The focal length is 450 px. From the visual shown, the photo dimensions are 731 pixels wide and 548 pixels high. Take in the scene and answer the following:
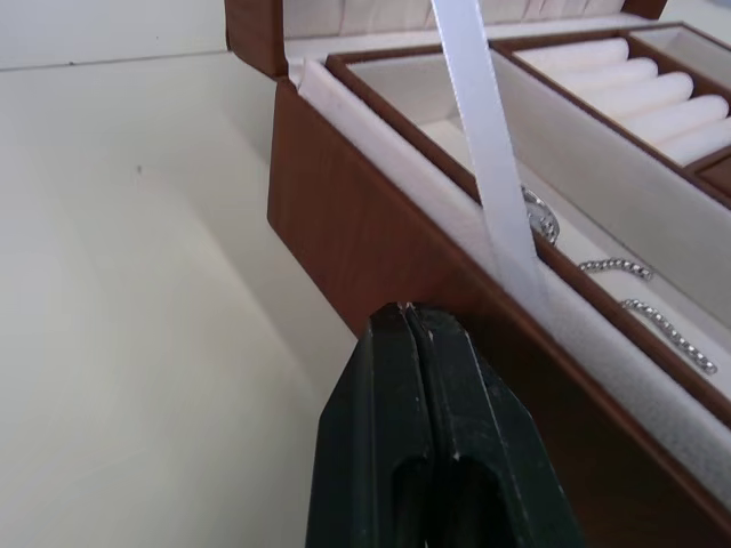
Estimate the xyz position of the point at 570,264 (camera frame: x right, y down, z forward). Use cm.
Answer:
(3.6, -0.1, 7.9)

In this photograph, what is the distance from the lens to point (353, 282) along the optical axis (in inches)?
4.78

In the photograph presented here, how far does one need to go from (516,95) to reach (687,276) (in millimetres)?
72

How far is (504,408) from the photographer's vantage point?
6.8 cm

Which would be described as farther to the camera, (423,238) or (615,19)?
(615,19)

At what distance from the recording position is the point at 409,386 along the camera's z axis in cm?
6.6

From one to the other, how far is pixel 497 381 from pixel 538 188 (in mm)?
88

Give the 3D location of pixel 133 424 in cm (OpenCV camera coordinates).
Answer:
(-5.5, 3.6, 10.6)

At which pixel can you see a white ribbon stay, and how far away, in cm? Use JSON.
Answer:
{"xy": [486, 136], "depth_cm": 7.7}

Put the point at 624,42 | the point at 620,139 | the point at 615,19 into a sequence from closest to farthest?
the point at 620,139 < the point at 624,42 < the point at 615,19

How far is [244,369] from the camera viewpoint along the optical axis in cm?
12.1

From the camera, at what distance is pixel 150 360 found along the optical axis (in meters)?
0.117

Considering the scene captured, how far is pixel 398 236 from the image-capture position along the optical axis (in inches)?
3.97

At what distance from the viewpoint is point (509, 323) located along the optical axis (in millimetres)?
82

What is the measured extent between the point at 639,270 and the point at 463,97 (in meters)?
0.084

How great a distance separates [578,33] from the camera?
0.561ft

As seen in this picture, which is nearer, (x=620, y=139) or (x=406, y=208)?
(x=406, y=208)
